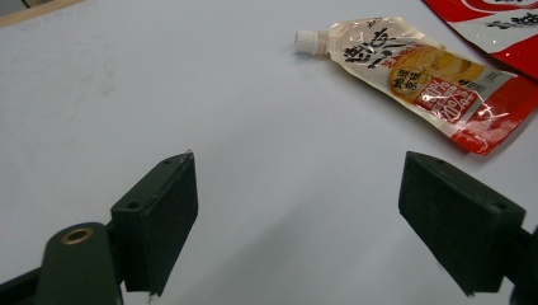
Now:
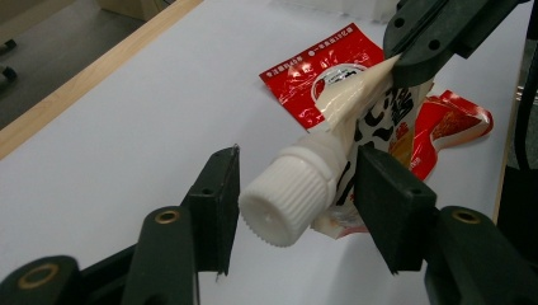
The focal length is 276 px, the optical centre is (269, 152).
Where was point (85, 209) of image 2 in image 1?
[185, 36]
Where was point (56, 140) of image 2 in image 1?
out of view
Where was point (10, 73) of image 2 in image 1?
out of view
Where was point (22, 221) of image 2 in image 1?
[126, 32]
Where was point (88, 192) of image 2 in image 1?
[191, 25]
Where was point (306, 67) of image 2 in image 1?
out of view
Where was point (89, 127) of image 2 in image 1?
out of view
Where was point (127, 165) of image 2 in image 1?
[235, 14]
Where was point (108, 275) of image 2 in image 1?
on the gripper
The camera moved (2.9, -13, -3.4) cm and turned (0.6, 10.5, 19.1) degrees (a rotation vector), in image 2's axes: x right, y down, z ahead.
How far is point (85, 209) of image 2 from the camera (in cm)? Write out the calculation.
In image 1: (185, 36)
Lens distortion: small
With the camera's turn undone = (185, 36) rotated by (-0.6, -10.5, -19.1) degrees = (90, 75)
Shift in y = 75 - 209 = -134 px
Pixels from centre = 75 - 152 = -77 px
Depth = (focal length · move down - pixels from centre · move ahead) / shift = (276 · (-13) - (-77) · (-3.4)) / (-134) = (-3588 - 261.8) / (-134) = -3849.8 / (-134) = 28.7 cm
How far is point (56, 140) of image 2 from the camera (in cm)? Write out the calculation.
In image 1: out of view, so can't triangulate
Estimated depth ≈ 34.3 cm
